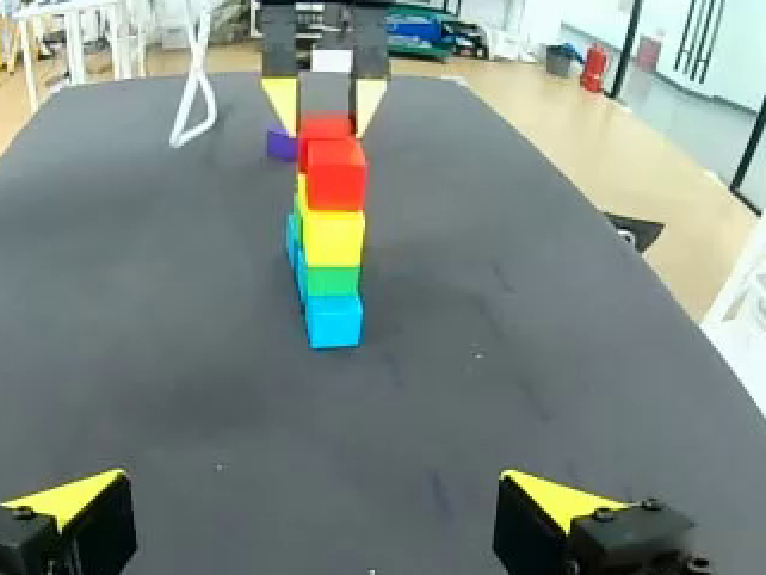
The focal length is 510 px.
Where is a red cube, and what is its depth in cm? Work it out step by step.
Pixel: (335, 165)
Edge pixels: (336, 141), (336, 208)
Size in pixels = 208 - 141 = 67 px
Physical size ≈ 3.7 cm
Depth = focal length * physical size / size in pixels = 510 * 3.7 / 67 = 28.2 cm
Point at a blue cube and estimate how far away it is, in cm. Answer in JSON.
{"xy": [335, 318], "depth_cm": 30.5}
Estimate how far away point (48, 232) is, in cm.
39.0
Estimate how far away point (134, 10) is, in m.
2.797
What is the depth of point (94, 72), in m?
3.003
